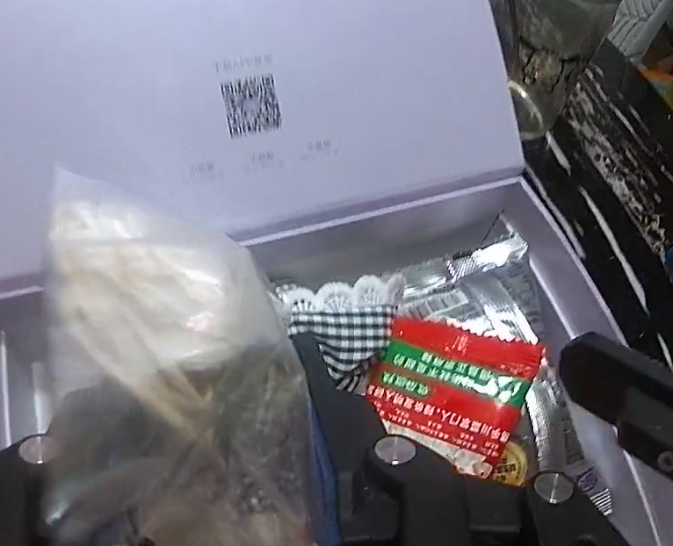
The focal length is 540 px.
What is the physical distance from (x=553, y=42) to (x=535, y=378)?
17.1 cm

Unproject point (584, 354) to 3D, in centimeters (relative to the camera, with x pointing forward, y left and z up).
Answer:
(11.5, -5.8, -2.0)

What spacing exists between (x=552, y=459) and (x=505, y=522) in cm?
12.3

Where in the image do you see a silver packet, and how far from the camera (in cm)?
(495, 269), 21.8 cm

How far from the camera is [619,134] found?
0.343 metres

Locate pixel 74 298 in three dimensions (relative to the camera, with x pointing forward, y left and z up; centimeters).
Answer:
(8.3, 4.4, -0.5)

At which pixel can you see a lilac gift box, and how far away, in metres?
[566,247], 0.204 metres

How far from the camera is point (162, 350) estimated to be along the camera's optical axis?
86 mm

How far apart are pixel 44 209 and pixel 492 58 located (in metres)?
0.183

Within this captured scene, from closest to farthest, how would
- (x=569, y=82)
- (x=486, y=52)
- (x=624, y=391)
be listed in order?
(x=624, y=391) → (x=486, y=52) → (x=569, y=82)

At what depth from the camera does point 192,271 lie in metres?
0.104

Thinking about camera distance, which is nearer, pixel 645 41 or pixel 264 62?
pixel 264 62

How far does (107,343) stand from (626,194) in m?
0.328

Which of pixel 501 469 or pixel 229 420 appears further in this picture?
pixel 501 469

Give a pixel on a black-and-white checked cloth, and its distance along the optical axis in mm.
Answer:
[344, 331], 178 mm

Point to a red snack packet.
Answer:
(455, 391)

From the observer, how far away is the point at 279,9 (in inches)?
6.80

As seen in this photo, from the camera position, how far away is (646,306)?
26.8 cm

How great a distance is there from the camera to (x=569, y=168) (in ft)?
1.032

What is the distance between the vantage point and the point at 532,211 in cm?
21.6

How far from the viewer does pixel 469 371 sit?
183 millimetres
